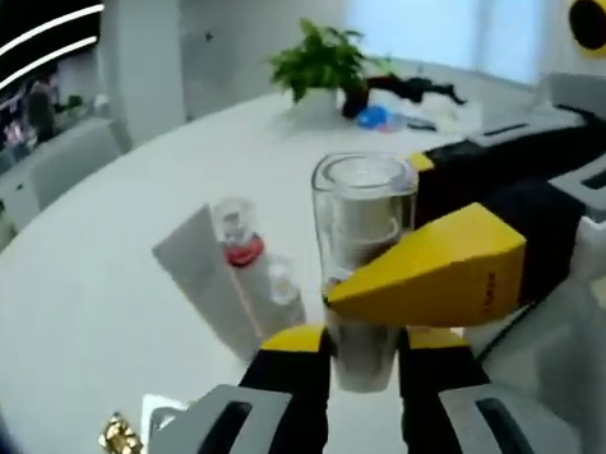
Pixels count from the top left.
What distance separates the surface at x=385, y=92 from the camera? Approximately 0.801 m.
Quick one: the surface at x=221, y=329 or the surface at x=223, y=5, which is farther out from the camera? The surface at x=223, y=5, it's more distant.
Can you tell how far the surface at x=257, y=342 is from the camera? The surface at x=257, y=342 sits about 0.287 m away.
